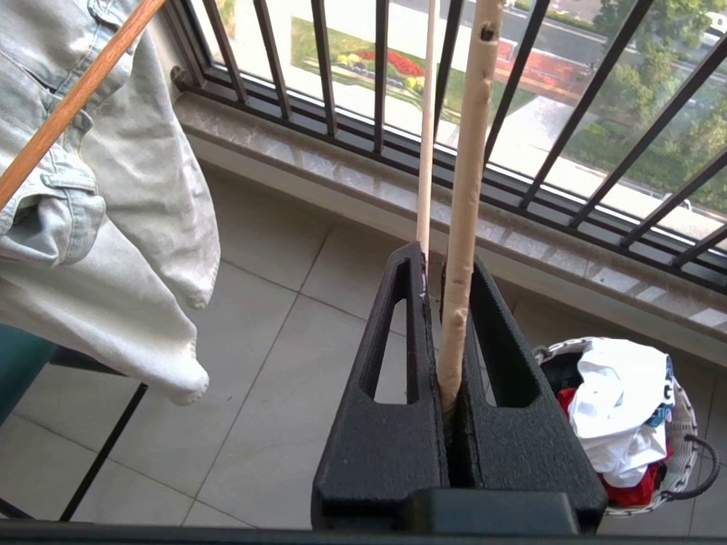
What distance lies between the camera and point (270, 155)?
4.286ft

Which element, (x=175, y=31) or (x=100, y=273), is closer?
(x=100, y=273)

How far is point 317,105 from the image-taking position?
129.4cm

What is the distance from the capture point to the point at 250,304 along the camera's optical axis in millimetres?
1431

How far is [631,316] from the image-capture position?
126.2 cm

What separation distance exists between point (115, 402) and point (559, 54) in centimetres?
132.8

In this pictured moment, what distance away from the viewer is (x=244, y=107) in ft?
4.425

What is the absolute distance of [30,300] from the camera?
1.635 ft

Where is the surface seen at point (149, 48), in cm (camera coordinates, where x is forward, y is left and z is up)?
(61.4, 25.9, 27.1)

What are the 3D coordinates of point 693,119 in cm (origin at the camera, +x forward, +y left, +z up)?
(83.4, -57.7, 26.8)

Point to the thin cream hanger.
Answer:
(468, 190)

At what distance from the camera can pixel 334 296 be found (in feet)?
4.685

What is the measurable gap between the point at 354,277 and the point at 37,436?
0.933 m

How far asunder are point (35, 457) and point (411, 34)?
1377mm

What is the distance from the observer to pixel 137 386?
1.354 m

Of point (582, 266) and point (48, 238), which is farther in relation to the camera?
point (582, 266)

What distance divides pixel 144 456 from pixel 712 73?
148.4cm

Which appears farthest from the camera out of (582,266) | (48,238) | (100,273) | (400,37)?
(582,266)
